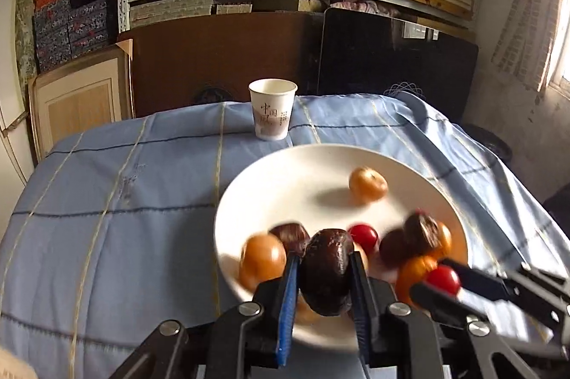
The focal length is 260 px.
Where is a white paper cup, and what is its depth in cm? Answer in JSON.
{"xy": [271, 95], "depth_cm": 34.2}
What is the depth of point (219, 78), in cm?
103.3
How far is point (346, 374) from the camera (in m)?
0.171
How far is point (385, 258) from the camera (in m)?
0.232
